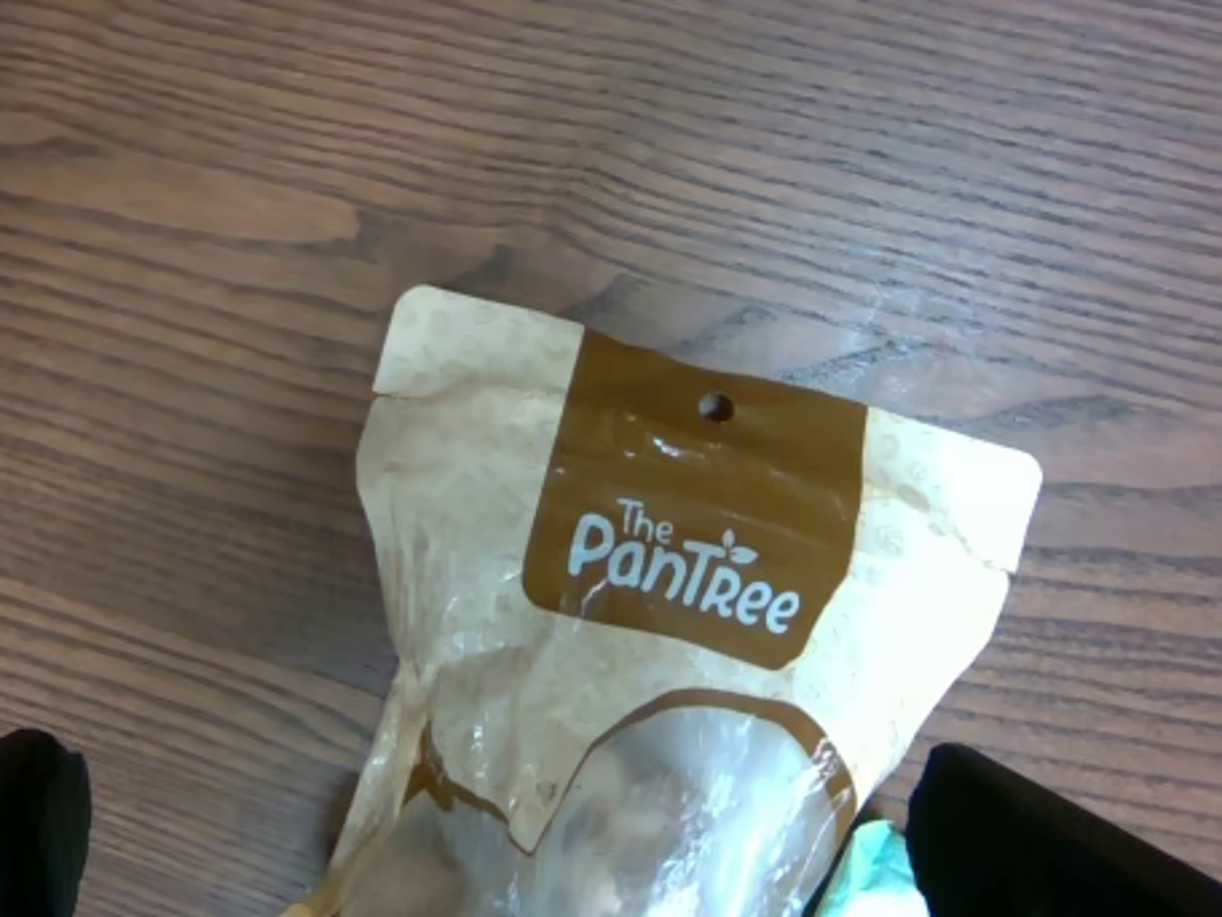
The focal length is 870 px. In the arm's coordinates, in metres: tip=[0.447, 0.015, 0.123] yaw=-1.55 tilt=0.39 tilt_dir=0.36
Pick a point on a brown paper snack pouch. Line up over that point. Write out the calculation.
Brown paper snack pouch: at (703, 551)
Going straight down, the gripper lands at: (541, 600)
Error right in the picture ≈ 0.033 m
Error up in the picture ≈ 0.010 m
Picture right, in the arm's axes = (cos(yaw), sin(yaw)) = (cos(-1.55), sin(-1.55)) = (0.021, -1.000)
Picture up, in the arm's axes = (-sin(yaw), cos(yaw)) = (1.000, 0.021)
Move = error right · picture right + error up · picture up = 0.033 · (0.021, -1.000) + 0.010 · (1.000, 0.021) = (0.011, -0.033) m
Goal = tip + move = (0.447, 0.015) + (0.011, -0.033) = (0.458, -0.018) m
Distance to move = √(0.011² + (-0.033)²) = 0.035 m
Lined up already (within 0.02 m)? 0.035 ≥ 0.02, so no
